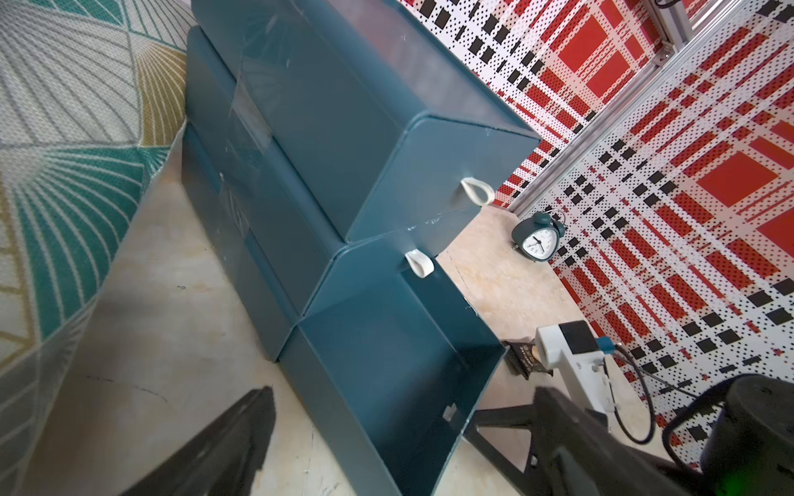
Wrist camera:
From the fingertips, how would one move along the gripper's axes to arrive at the top drawer at (387, 121)?
A: 5 millimetres to the left / 79 millimetres up / 54 millimetres forward
B: 5 millimetres to the left / 79 millimetres down / 54 millimetres forward
-> A: 5 millimetres to the left / 79 millimetres up / 54 millimetres forward
Could you tell me how far to the left or right the bottom drawer at (390, 362) is from the fingers in millimeters?
-> 11 millimetres to the left
Given the gripper's current pointing direction, how far ahead of the fingertips is the bottom drawer at (390, 362)?
A: 143 millimetres
B: 284 millimetres
C: 102 millimetres
D: 202 millimetres
-> A: 143 millimetres
